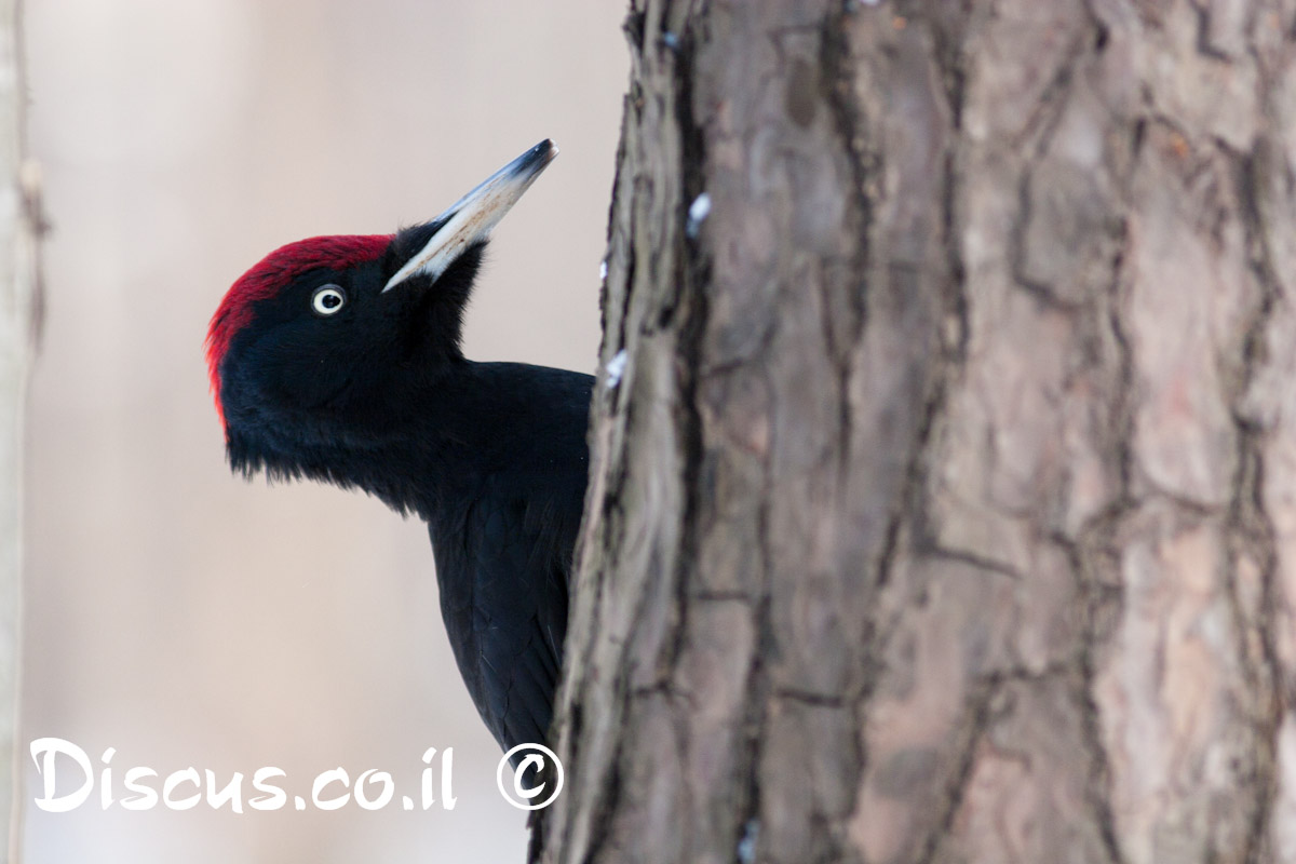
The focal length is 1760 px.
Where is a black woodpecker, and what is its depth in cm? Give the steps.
Position in the image: (423, 427)
Endpoints: (315, 240), (549, 721)
Apparent size = sqrt((549 - 315)**2 + (721 - 240)**2) = 535 px
Actual size ~ 14.8 cm
Distance = focal length * actual size / apparent size = 1760 * 14.8 / 535 = 48.7 cm
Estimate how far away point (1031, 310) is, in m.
0.293
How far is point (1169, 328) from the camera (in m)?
0.292
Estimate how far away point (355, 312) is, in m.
0.493
